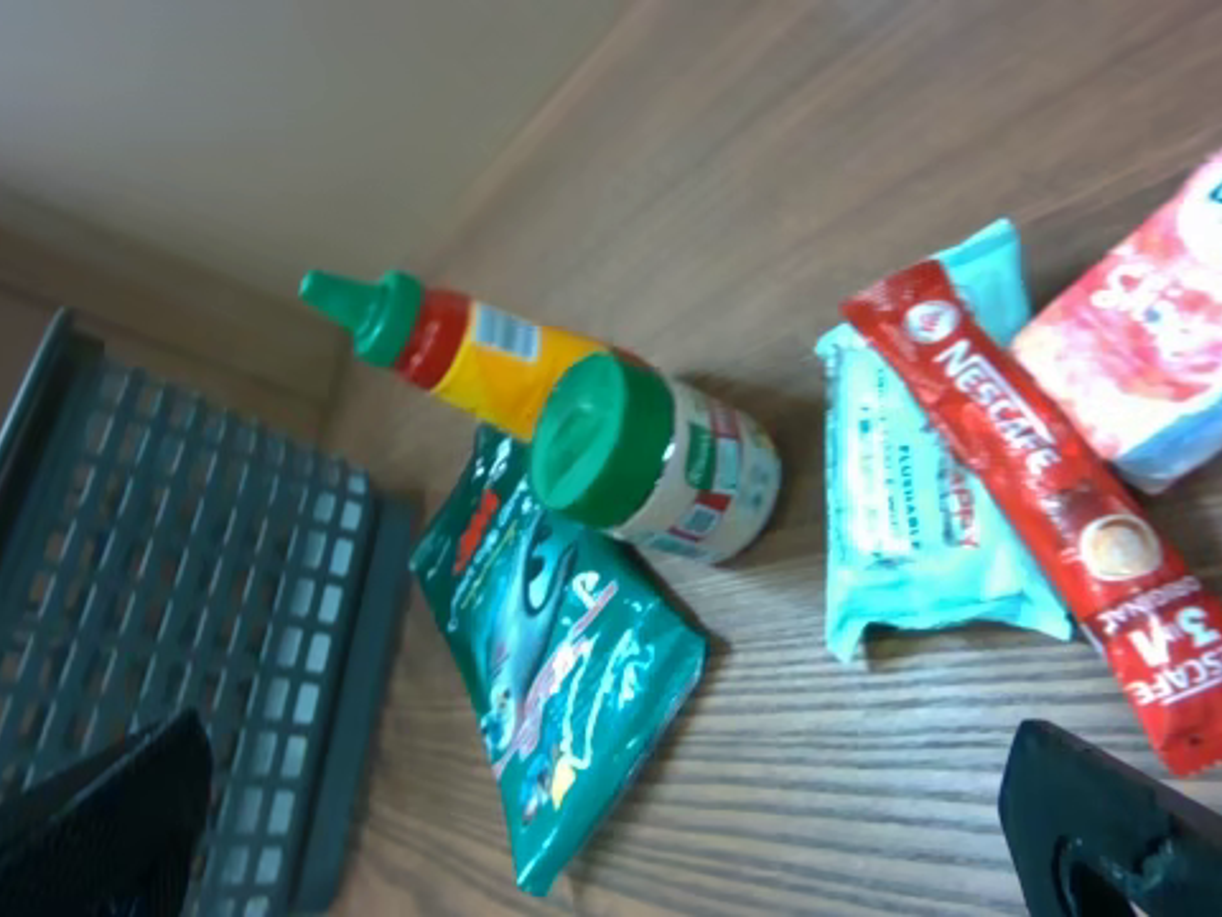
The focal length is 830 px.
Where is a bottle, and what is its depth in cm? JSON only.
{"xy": [469, 352], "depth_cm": 34.4}
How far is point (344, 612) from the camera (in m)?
0.60
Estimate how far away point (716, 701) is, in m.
0.33
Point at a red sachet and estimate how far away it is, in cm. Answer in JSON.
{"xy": [1220, 701], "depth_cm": 18.4}
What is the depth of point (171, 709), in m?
0.52
